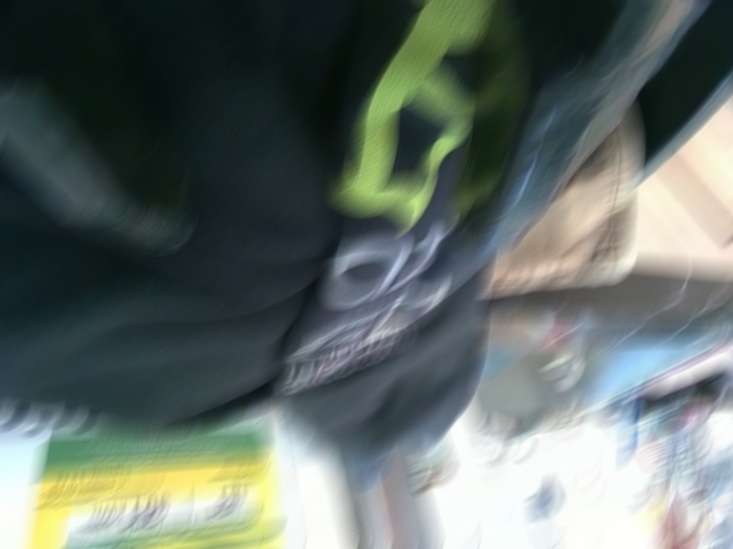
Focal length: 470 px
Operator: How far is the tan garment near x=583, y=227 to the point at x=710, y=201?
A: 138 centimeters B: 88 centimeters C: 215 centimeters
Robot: B
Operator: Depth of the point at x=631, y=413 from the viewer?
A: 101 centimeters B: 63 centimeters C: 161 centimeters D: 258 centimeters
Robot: A
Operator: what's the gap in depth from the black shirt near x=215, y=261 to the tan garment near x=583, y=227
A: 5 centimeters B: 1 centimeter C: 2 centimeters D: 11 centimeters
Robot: D
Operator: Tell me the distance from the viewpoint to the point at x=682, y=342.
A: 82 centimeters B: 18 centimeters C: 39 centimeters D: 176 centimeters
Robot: A
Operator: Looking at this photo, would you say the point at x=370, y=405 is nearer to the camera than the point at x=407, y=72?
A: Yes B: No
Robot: B
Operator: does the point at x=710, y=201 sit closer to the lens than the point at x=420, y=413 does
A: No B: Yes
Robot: A
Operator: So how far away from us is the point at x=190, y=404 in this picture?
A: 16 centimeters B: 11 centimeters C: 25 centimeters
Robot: A
